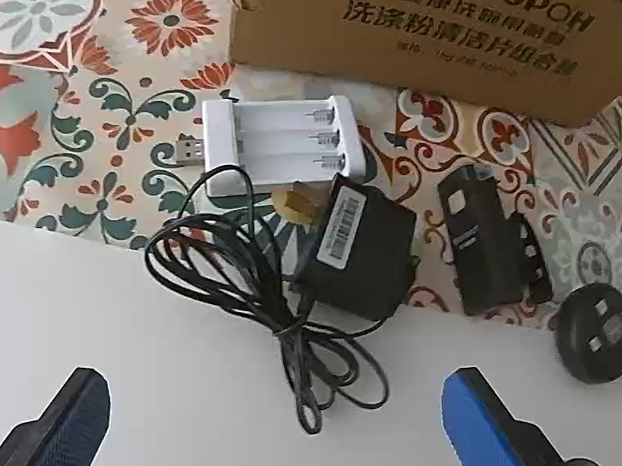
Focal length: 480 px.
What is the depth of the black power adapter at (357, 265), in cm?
20.7
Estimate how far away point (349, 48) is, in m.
0.231
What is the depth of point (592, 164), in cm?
27.1
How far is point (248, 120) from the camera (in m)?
0.235
